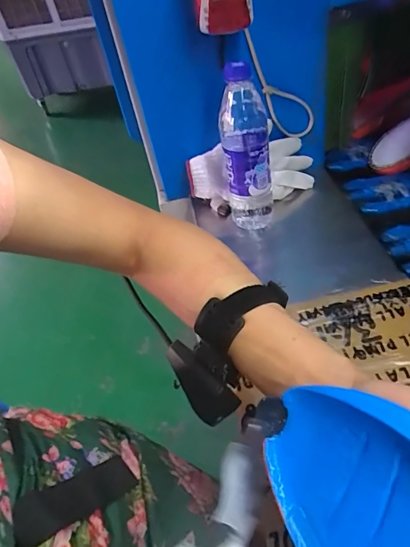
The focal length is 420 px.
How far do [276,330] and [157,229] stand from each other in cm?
13.6

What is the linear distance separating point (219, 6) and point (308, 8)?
197 millimetres

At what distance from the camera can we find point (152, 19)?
1.791 ft

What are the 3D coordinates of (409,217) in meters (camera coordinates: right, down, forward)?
(0.323, -0.090, 0.639)

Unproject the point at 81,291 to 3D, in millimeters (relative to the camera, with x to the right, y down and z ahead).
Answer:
(-397, 53, 1392)

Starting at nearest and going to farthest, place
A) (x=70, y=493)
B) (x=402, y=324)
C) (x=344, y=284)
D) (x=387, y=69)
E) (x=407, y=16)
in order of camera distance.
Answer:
1. (x=70, y=493)
2. (x=402, y=324)
3. (x=344, y=284)
4. (x=407, y=16)
5. (x=387, y=69)

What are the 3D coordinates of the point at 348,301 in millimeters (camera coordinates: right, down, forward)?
(170, 32, 490)

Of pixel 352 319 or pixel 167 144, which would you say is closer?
pixel 352 319

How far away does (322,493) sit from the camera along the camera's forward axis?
0.791 feet

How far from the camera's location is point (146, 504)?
16.04 inches

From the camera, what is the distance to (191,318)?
0.34 meters

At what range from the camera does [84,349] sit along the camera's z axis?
1374 mm

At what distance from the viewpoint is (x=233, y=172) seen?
1.824ft

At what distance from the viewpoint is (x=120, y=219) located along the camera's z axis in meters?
0.34

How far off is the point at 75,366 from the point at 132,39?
40.83 inches

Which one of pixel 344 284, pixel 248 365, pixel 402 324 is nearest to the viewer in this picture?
pixel 248 365

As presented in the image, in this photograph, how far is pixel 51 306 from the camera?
54.47 inches

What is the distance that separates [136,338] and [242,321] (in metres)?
1.11

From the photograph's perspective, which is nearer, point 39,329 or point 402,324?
point 402,324

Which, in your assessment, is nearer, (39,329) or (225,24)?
(225,24)

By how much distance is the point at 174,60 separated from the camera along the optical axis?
577mm

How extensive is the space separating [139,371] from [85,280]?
1.119 feet

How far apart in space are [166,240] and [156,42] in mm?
367
